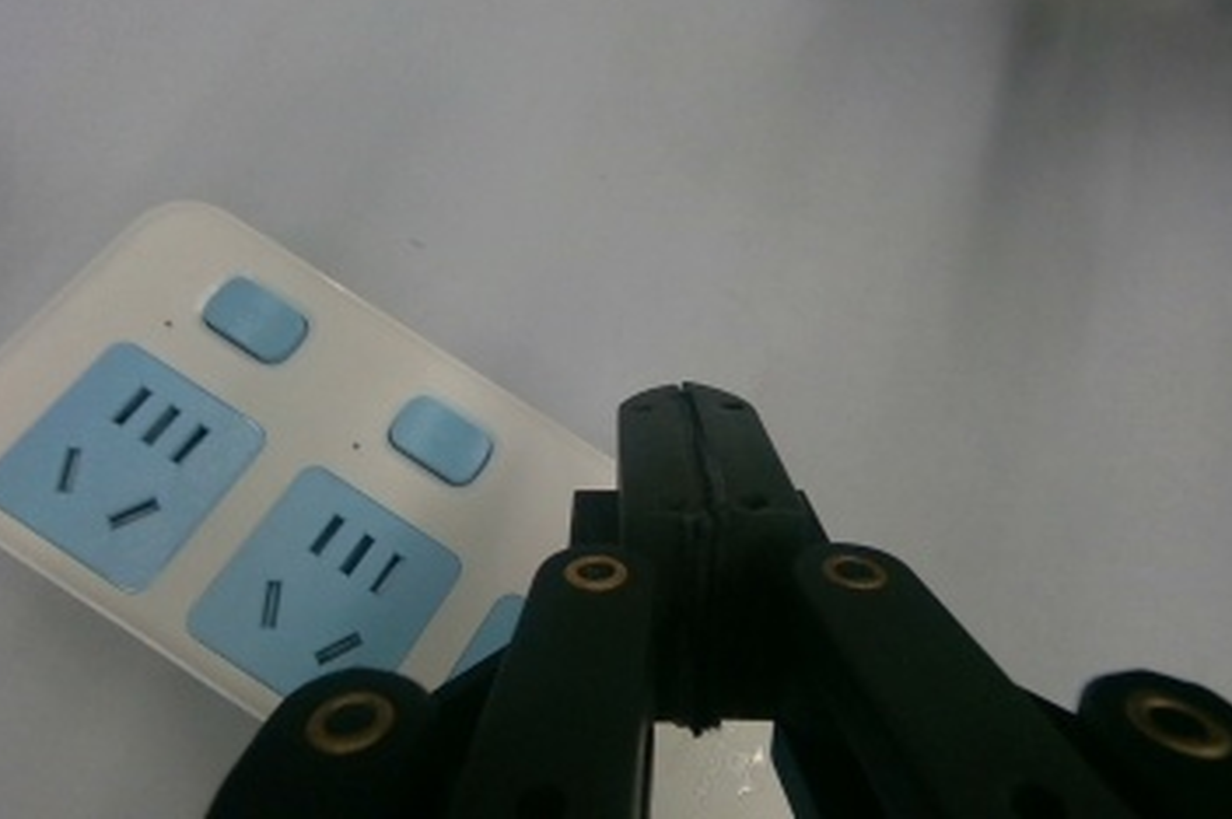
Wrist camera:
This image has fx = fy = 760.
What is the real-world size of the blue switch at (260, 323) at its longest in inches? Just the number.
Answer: 0.7
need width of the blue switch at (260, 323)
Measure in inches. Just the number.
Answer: 0.5
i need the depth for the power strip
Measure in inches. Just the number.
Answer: 5.3
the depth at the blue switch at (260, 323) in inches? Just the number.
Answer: 5.7
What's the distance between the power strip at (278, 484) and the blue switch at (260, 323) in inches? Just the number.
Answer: 1.2
